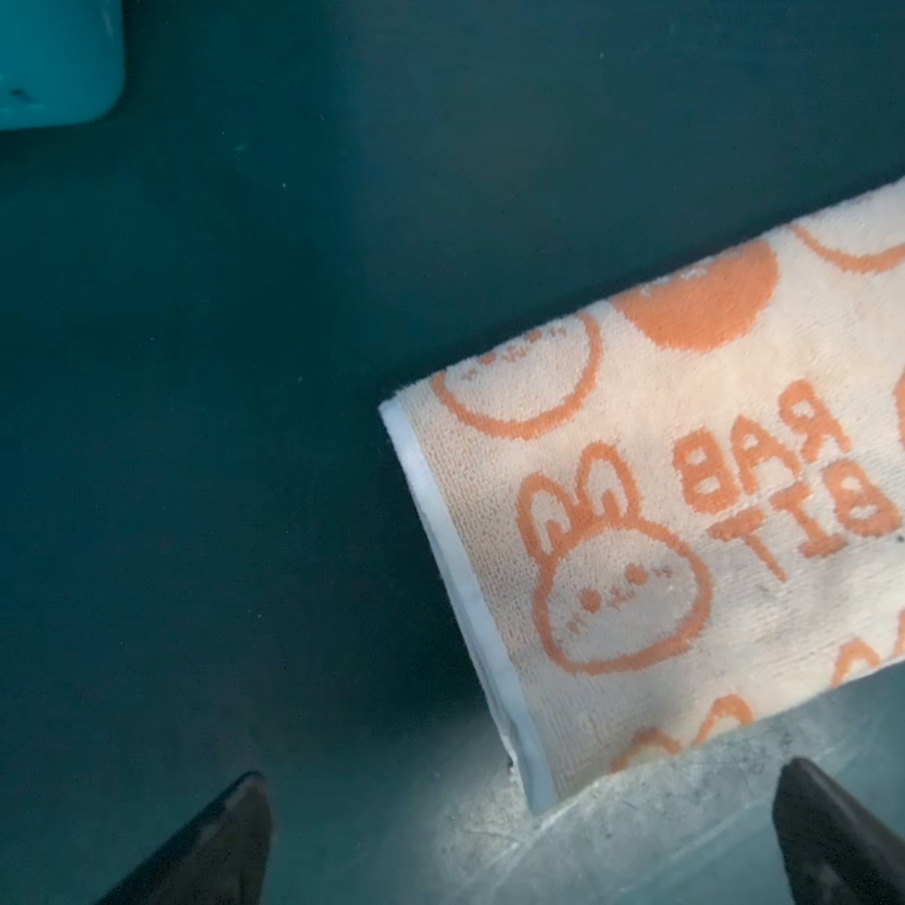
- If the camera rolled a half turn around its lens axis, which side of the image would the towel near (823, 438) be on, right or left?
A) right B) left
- B)
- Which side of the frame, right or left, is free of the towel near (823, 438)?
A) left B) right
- A)
